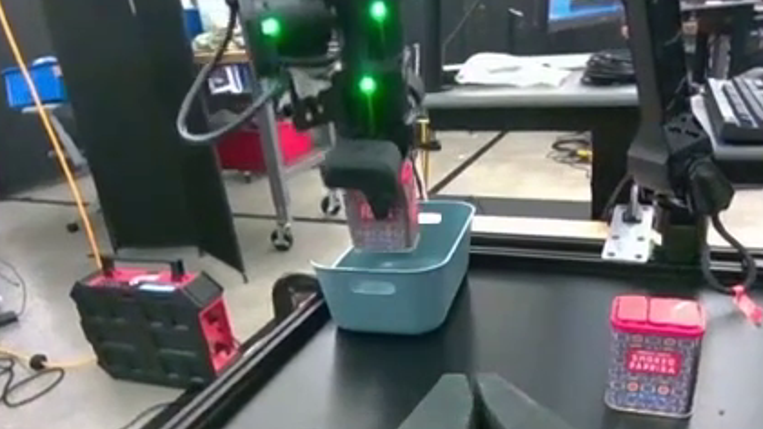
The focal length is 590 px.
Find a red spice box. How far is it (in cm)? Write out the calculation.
Location: (656, 324)
Endpoints: (648, 412), (659, 298)
Size in the image = √((659 − 648)² + (412 − 298)²) = 115 px
Real size ≈ 8.8 cm
Distance from the camera = focal length × real size / size in the image = 590 × 8.8 / 115 = 45.1 cm
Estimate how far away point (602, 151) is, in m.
0.975
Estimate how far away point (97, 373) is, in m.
2.259
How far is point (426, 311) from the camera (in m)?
0.575
